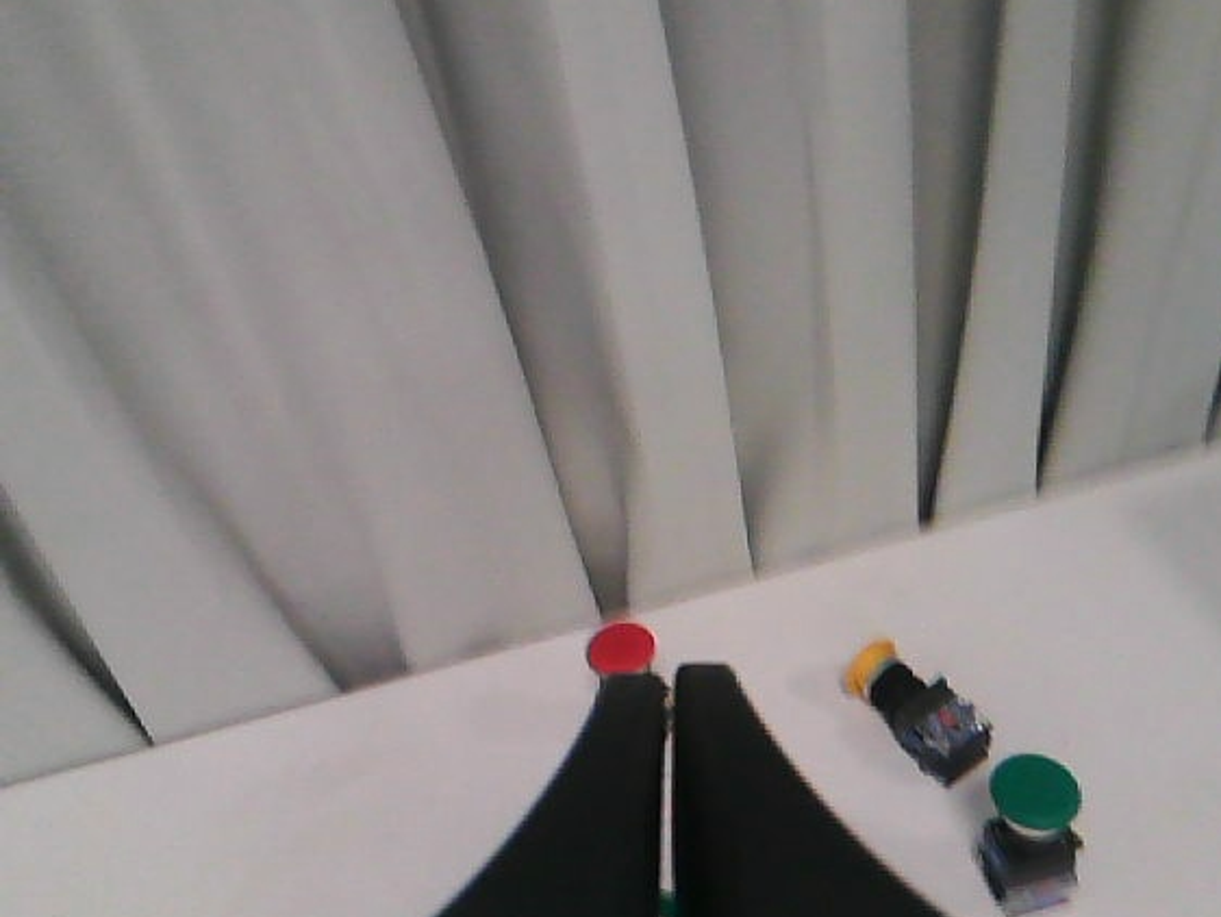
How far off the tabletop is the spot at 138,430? around 21.9 cm
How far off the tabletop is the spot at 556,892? around 42.9 cm
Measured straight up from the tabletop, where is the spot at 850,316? around 18.9 cm
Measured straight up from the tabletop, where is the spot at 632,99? around 33.4 cm
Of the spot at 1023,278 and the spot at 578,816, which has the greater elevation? the spot at 578,816
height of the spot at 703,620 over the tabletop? around 0.0 cm
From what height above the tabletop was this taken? around 49.5 cm
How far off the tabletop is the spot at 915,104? around 28.9 cm
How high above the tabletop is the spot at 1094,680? around 0.0 cm
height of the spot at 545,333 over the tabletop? around 21.0 cm
